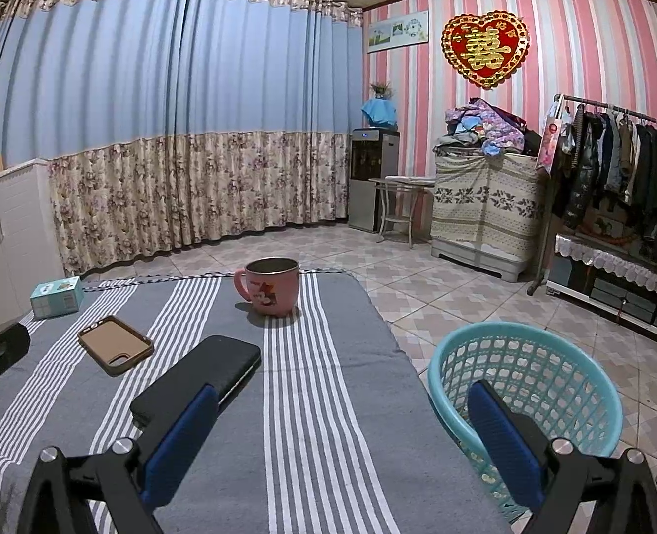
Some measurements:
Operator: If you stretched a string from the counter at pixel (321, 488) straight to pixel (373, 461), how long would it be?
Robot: About 5 cm
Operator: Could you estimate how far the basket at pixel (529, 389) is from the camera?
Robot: About 36 cm
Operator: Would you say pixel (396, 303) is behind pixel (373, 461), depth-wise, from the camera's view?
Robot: Yes
